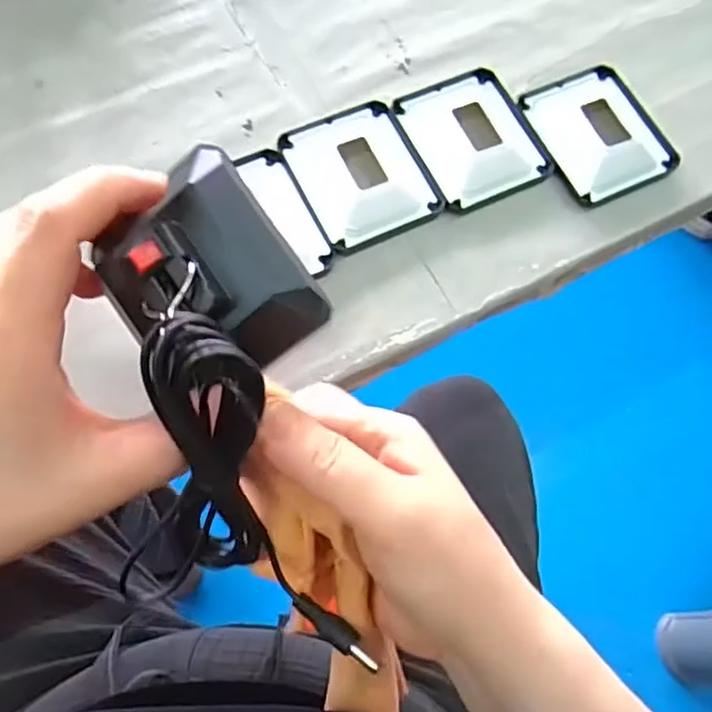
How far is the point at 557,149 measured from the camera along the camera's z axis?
14.08 inches

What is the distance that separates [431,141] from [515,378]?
1.020 m

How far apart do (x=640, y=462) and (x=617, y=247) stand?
0.923 m

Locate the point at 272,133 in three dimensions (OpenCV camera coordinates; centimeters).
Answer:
(-4.7, -12.6, 36.2)

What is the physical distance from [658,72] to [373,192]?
0.681 ft

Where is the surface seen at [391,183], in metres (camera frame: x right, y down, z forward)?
(0.019, -0.091, 0.336)

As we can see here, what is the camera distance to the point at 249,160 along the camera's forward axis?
1.149 ft

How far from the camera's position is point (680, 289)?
119.5cm

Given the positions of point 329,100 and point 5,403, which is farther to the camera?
point 329,100

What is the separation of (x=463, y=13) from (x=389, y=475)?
324 mm

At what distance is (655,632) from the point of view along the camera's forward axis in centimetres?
102.8

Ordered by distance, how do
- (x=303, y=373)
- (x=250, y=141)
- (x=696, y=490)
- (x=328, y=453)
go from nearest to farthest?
(x=328, y=453)
(x=303, y=373)
(x=250, y=141)
(x=696, y=490)

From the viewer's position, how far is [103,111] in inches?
14.22

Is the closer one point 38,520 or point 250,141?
point 38,520

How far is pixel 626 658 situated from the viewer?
104.2 cm

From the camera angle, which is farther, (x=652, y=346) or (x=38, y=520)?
(x=652, y=346)

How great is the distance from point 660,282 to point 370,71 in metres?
1.004

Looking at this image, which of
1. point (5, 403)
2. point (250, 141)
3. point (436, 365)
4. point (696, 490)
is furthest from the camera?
point (436, 365)

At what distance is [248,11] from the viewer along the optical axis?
0.392 m

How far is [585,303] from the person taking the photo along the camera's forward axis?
49.34 inches

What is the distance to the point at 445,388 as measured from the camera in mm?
569

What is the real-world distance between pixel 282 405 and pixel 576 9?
348mm

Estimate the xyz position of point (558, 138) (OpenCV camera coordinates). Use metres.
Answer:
(0.114, -0.123, 0.359)
